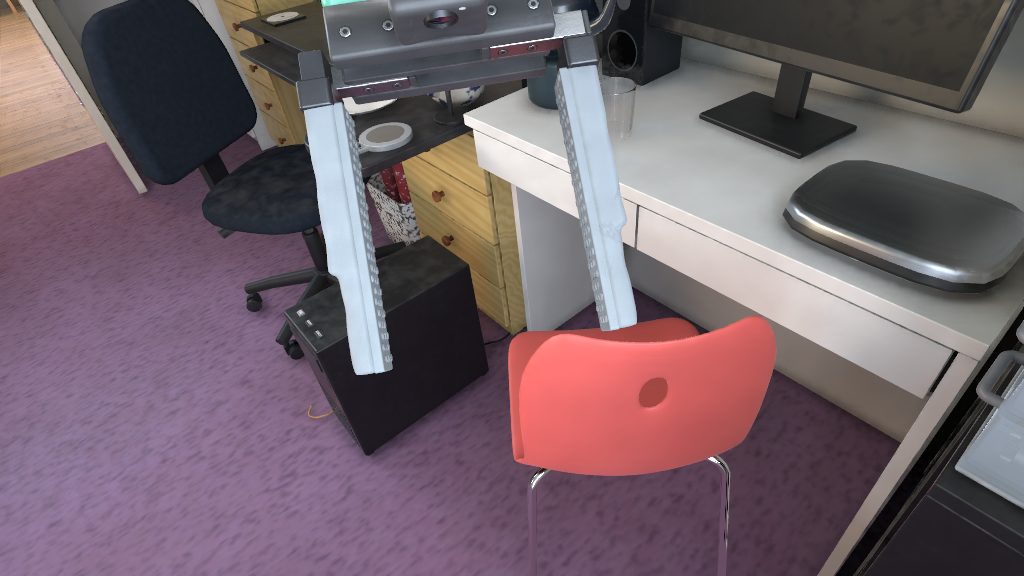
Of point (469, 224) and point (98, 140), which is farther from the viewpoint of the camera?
point (98, 140)

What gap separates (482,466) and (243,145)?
2505 mm

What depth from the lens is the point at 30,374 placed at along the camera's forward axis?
1.848m

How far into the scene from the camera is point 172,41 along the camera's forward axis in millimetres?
1506

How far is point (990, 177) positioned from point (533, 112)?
76.8 cm

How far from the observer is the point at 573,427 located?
71.0 cm

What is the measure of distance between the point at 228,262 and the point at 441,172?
3.885 feet

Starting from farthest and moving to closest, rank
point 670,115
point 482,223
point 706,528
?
point 482,223
point 706,528
point 670,115

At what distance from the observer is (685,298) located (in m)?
1.709

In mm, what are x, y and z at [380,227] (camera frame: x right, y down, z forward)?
(-549, -253, 2313)

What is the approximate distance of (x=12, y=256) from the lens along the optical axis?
2426 millimetres

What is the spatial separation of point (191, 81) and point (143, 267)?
3.419 ft

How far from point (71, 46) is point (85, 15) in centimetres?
18.3

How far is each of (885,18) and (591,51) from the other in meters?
0.773

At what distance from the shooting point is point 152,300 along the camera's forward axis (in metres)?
2.089

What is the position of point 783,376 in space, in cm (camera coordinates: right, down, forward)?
(75.6, 24.7, 154.4)

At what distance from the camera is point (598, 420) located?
27.10 inches

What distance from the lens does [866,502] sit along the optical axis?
83.3 cm

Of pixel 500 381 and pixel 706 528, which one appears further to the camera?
pixel 500 381

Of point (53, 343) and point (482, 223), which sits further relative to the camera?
point (53, 343)

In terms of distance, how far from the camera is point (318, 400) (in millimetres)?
1642

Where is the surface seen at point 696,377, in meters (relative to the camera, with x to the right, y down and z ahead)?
(0.206, 0.100, 0.618)

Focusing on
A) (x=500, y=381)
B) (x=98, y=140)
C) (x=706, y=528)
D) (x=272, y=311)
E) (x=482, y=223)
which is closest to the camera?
(x=706, y=528)
